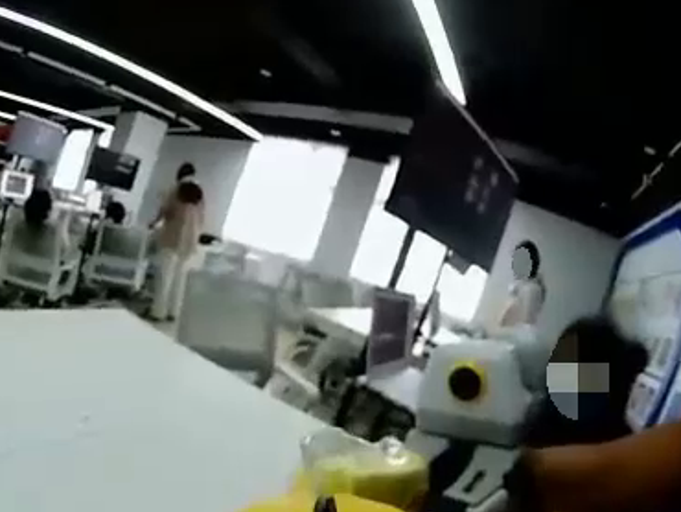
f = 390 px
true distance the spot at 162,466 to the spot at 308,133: 16 feet.
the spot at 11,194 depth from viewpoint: 7 feet.
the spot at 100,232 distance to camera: 9 feet.
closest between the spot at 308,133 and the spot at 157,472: The spot at 157,472.
